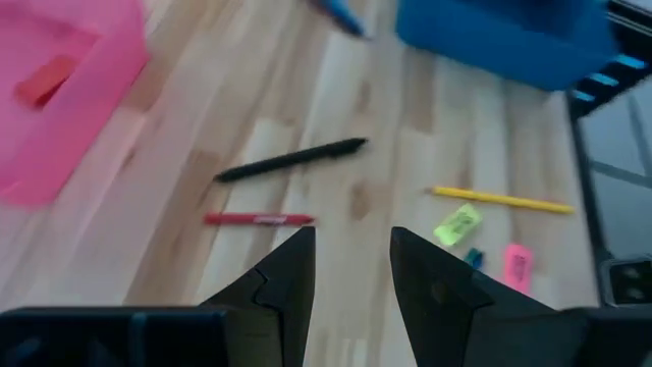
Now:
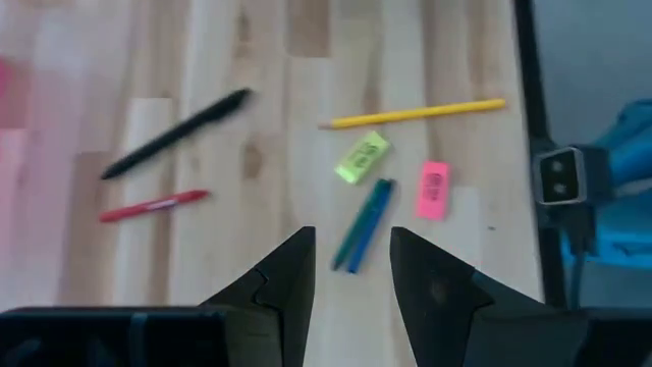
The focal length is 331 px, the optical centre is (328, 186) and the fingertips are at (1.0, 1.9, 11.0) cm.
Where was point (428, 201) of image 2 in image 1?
[515, 280]
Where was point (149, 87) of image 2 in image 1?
[276, 112]
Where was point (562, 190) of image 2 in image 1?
[639, 295]
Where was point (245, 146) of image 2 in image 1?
[354, 188]
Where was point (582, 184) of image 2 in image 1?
out of view
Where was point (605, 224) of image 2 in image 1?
out of view
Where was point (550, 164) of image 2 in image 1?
[622, 270]
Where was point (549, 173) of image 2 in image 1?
[621, 278]
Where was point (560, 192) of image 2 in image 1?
[636, 297]
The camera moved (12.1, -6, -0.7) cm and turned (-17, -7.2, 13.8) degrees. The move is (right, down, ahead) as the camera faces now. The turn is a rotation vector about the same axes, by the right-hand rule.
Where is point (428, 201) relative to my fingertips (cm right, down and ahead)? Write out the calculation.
Same point in image 1: (515, 280)
Lens distortion: small
With the camera's turn undone = (515, 280) rotated by (17, 7.2, -13.8) degrees = (576, 129)
Parallax in x = 576 - 428 = 148 px
Pixels from centre = 576 - 328 = 248 px
Depth = (focal length * move right - pixels from centre * move ahead) / parallax = (331 * 12.1 - 248 * (-0.7)) / 148 = (4005.1 - (-173.6)) / 148 = 4178.7 / 148 = 28.2 cm
Right of the camera = (x - centre x) * depth / focal length = (428 - 328) * 28.2 / 331 = 8.5 cm
Down from the camera = (y - centre y) * depth / focal length = (201 - 186) * 28.2 / 331 = 1.3 cm
From the fingertips = (right, down, depth) - fingertips = (8.5, 1.3, 28.2) - (1.0, 1.9, 11.0) = (7.5, -0.6, 17.2) cm
Between the fingers? no
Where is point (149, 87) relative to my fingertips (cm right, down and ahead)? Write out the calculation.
Same point in image 1: (276, 112)
Lens distortion: small
With the camera's turn undone = (276, 112) rotated by (17, 7.2, -13.8) degrees = (284, 13)
Parallax in x = 284 - 149 = 135 px
Pixels from centre = 284 - 328 = -44 px
Depth = (focal length * move right - pixels from centre * move ahead) / parallax = (331 * 12.1 - (-44) * (-0.7)) / 135 = (4005.1 - 30.8) / 135 = 3974.3 / 135 = 29.4 cm
Right of the camera: about -16.0 cm
Down from the camera: about -9.0 cm
From the fingertips = (right, down, depth) - fingertips = (-16.0, -9.0, 29.4) - (1.0, 1.9, 11.0) = (-17.0, -10.9, 18.4) cm
Between the fingers? no
